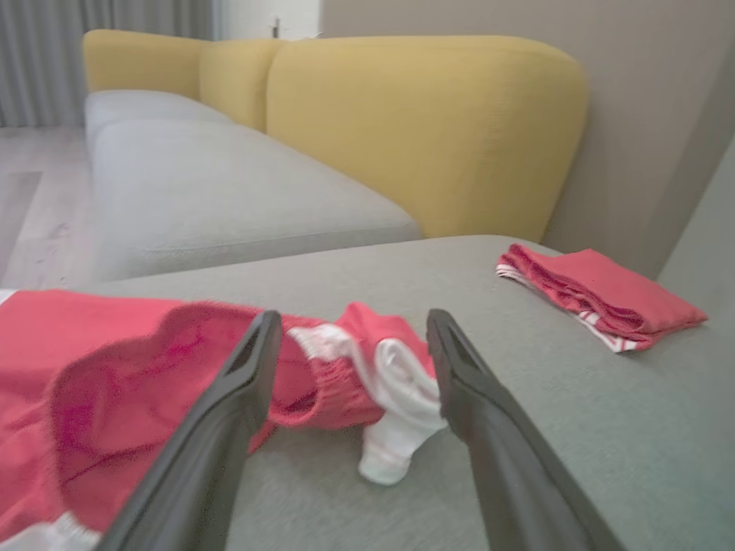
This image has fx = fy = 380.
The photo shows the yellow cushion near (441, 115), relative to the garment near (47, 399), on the right.
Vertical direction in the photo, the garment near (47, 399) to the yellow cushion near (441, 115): up.
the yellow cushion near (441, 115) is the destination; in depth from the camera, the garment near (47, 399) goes farther
